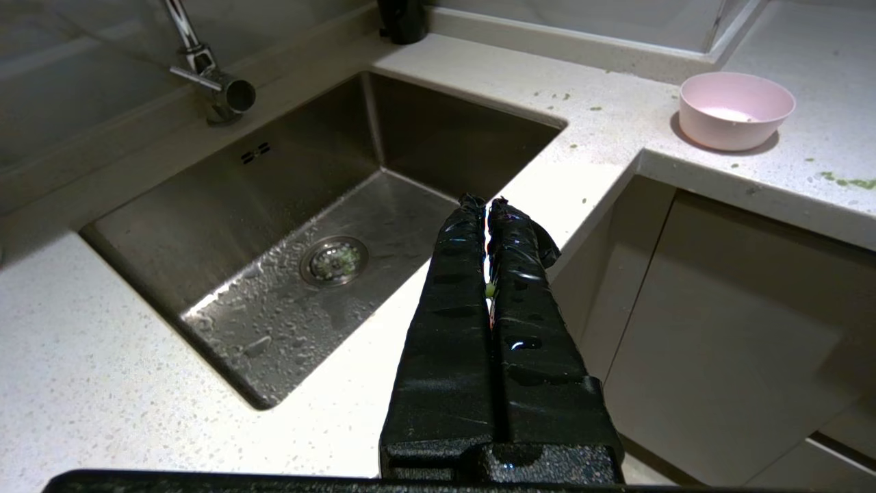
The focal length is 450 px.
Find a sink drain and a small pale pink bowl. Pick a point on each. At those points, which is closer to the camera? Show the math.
Sink drain: pixel (336, 257), depth ≈ 75.7 cm
Small pale pink bowl: pixel (737, 105), depth ≈ 57.2 cm
Compare the depths: 57.2 < 75.7
Closer to the camera: small pale pink bowl
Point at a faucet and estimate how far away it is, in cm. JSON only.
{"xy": [226, 91], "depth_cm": 58.9}
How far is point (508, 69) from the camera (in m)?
0.716
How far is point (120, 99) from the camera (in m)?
0.610
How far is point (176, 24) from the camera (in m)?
0.570
